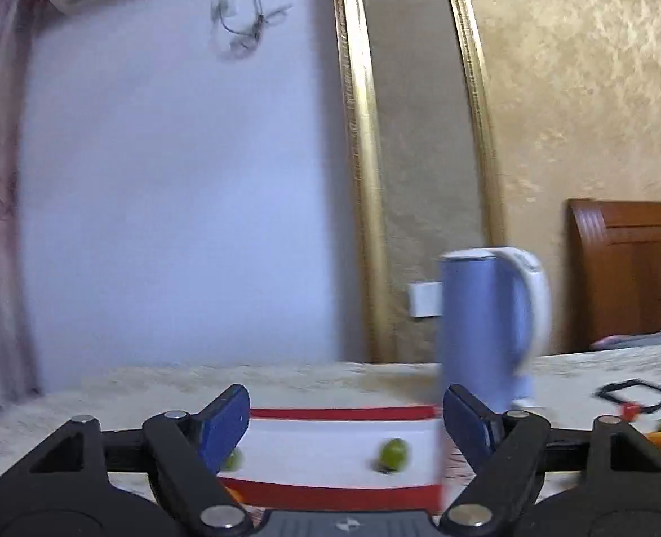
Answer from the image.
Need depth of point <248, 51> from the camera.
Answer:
Approximately 1.216 metres.
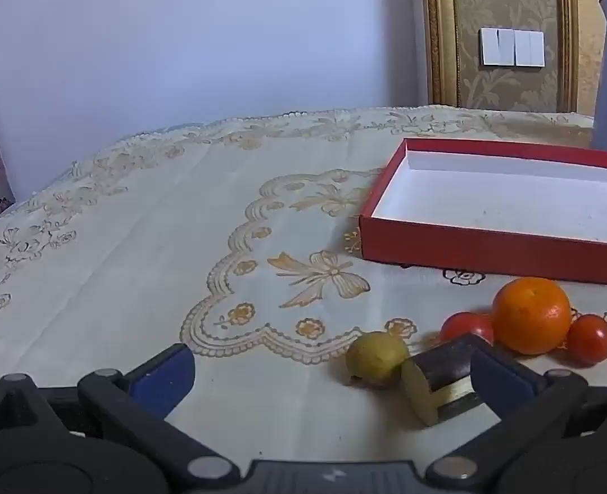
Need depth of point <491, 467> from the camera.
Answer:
Approximately 0.057 metres.
